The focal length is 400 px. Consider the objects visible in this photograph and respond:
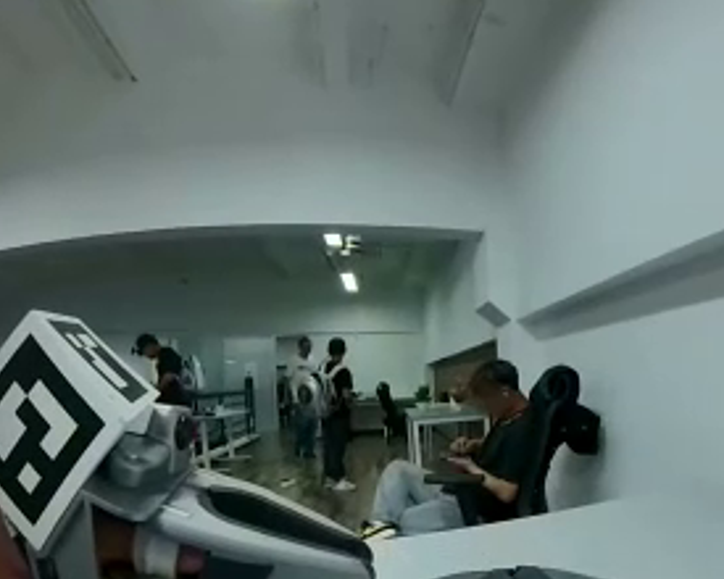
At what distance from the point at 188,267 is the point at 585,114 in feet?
19.146

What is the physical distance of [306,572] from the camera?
154 millimetres

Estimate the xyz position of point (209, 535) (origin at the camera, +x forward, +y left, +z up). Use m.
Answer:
(0.153, 0.071, -0.097)

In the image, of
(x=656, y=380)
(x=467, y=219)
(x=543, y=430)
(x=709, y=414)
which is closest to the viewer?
(x=709, y=414)

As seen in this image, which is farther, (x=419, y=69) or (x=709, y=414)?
(x=419, y=69)

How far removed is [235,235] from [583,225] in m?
2.407

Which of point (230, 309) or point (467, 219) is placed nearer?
point (467, 219)

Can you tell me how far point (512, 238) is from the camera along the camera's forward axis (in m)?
2.787

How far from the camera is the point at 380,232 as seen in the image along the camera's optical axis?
3055 mm

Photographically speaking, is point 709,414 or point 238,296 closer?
point 709,414

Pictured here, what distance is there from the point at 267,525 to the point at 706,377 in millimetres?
1402

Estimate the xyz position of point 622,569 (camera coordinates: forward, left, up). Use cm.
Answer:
(45.9, -41.4, -48.2)

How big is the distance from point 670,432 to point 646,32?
1591mm

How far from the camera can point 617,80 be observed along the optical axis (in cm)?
138.0

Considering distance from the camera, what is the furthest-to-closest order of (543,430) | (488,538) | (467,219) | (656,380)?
1. (467,219)
2. (543,430)
3. (656,380)
4. (488,538)

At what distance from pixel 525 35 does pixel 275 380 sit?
16.770 feet

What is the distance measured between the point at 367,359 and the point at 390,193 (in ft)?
10.532

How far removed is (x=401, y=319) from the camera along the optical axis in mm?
5833

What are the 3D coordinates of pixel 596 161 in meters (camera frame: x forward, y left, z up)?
(1.554, -0.984, 0.623)

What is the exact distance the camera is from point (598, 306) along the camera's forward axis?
5.744ft

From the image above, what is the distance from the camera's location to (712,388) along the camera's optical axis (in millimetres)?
912

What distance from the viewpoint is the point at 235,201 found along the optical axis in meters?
2.977

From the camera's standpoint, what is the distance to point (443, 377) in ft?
17.226
